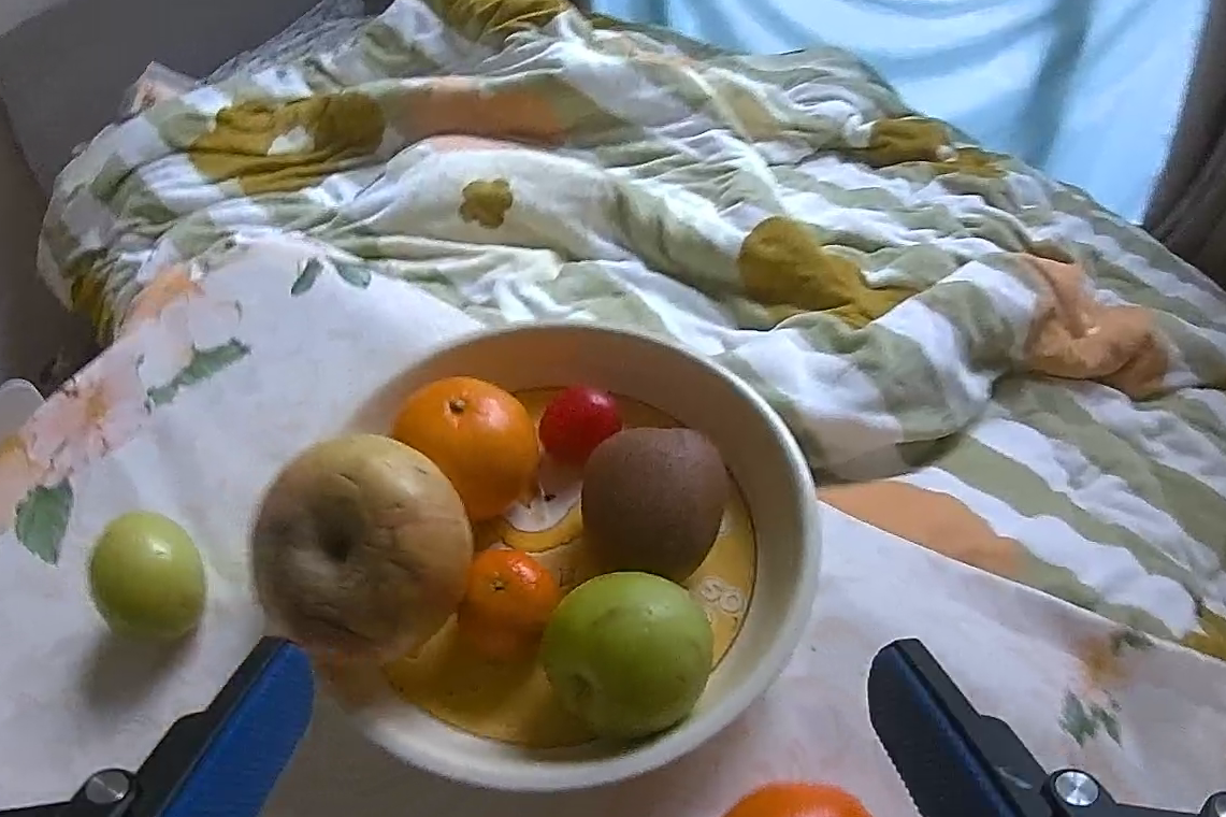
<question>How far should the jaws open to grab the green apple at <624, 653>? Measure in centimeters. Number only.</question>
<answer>5.1</answer>
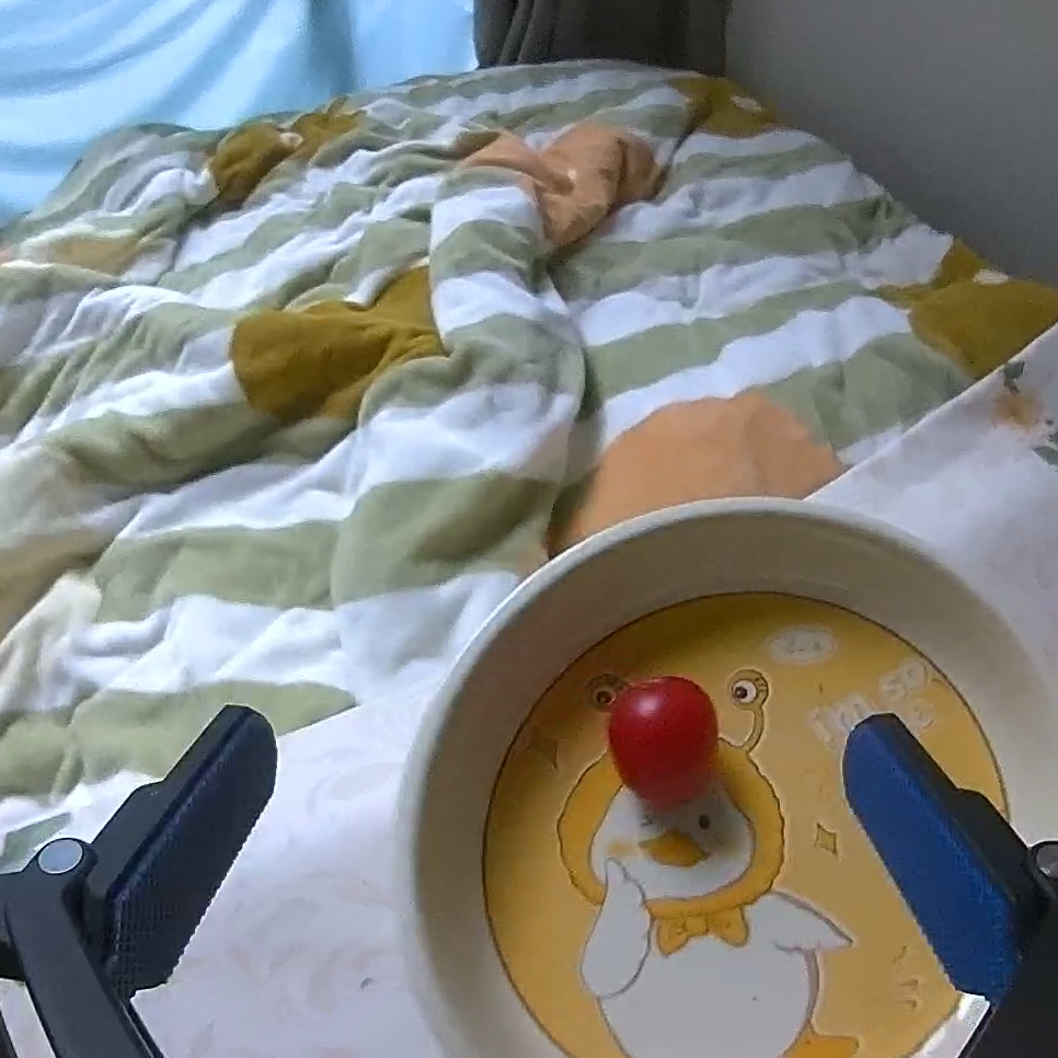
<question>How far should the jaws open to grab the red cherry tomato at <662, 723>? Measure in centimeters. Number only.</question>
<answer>2.8</answer>
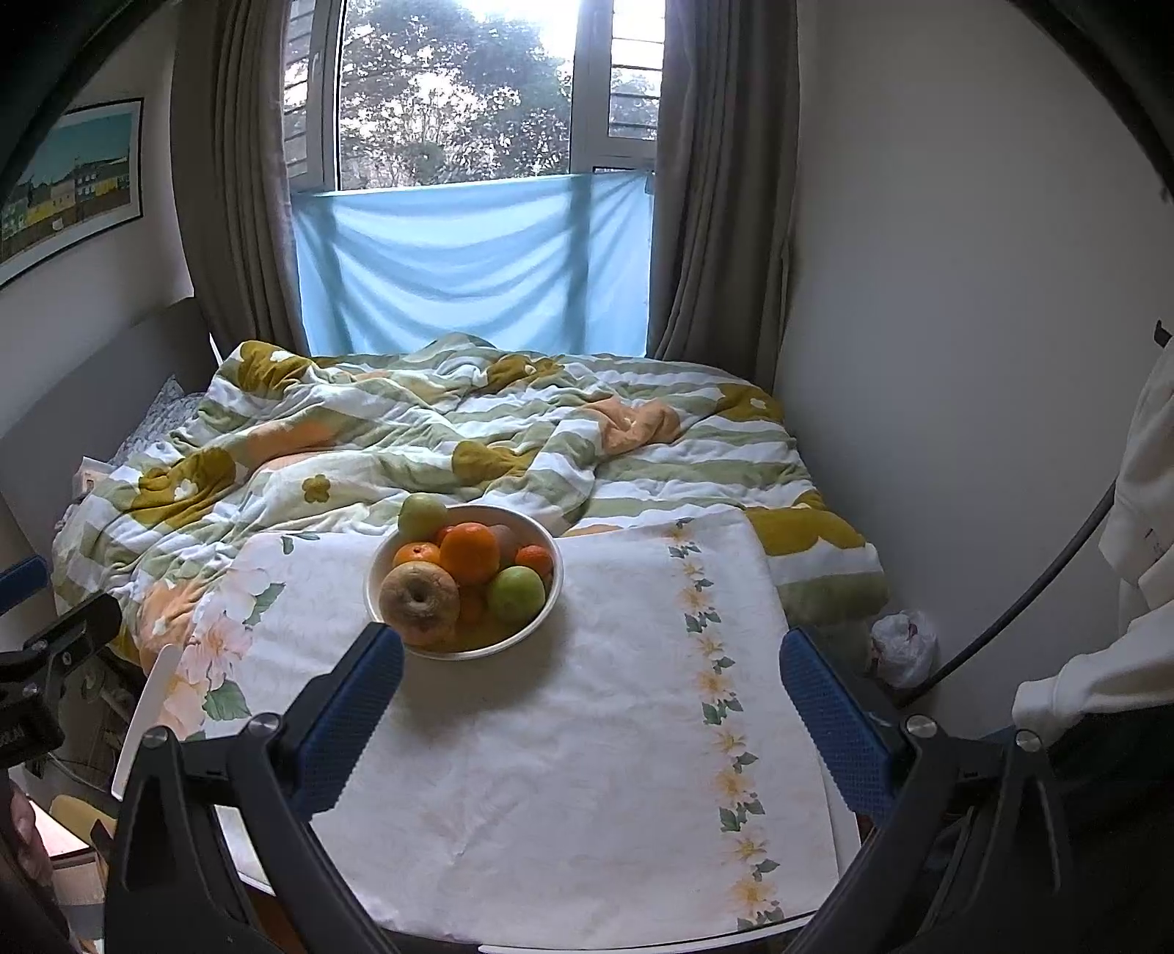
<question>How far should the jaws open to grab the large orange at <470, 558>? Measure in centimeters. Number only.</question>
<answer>5.5</answer>
